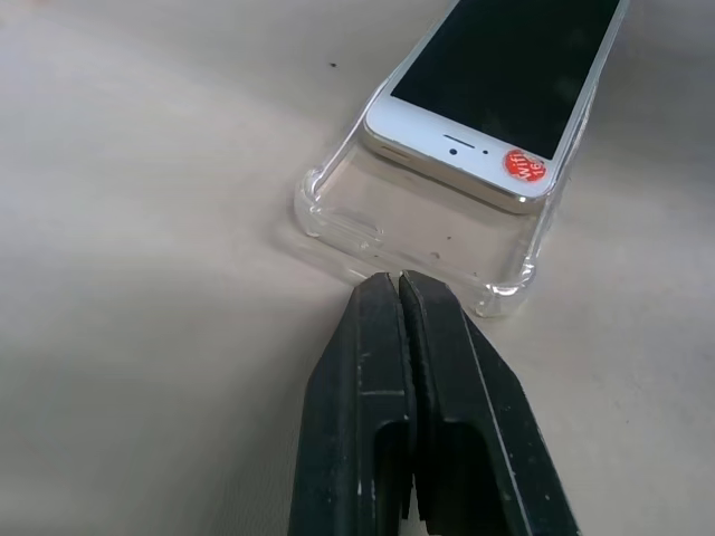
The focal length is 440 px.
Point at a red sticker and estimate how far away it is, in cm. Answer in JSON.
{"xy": [524, 164], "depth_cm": 11.7}
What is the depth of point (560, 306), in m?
0.109
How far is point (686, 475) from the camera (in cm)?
9.1
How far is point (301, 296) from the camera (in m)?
0.104
